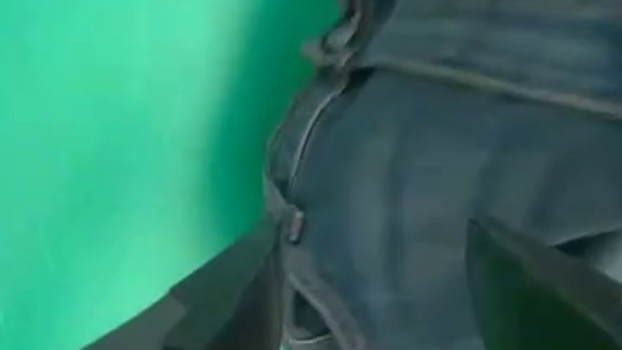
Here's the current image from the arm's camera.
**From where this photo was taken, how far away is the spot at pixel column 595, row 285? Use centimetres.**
about 7.4cm

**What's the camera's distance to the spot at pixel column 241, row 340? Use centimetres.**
about 7.3cm

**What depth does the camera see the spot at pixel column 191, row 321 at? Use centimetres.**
about 6.6cm

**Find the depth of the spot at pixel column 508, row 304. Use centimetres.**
about 8.5cm

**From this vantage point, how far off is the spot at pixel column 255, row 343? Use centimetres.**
about 8.1cm

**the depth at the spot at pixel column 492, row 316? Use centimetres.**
about 9.1cm

